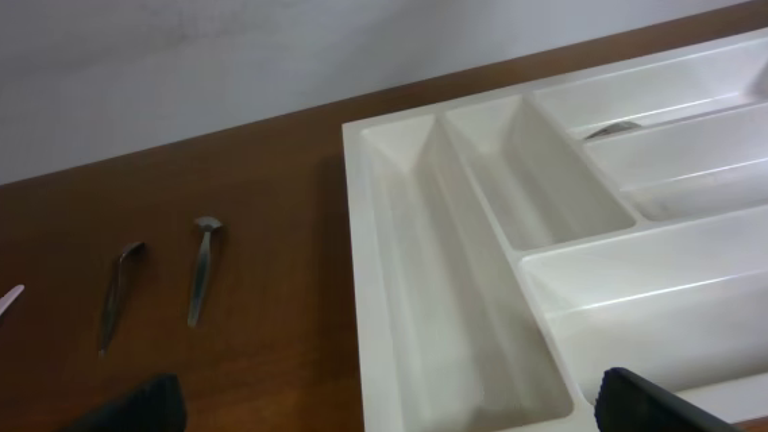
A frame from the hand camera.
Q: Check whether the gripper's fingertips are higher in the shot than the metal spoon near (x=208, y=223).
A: No.
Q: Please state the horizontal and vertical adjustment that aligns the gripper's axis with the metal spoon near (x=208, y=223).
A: You'd move 18.2 centimetres to the left and 10.2 centimetres down.
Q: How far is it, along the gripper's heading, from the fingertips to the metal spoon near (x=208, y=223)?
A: The metal spoon near (x=208, y=223) is 31.7 centimetres ahead.
